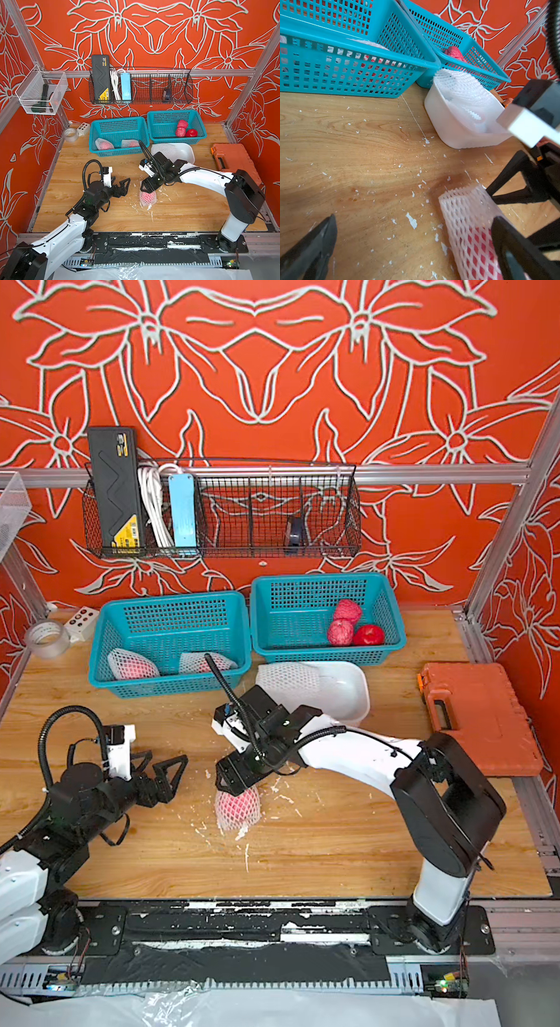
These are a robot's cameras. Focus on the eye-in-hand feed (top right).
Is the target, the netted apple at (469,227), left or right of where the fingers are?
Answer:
Right.
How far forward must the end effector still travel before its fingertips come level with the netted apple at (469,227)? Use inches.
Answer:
~2.4 in.
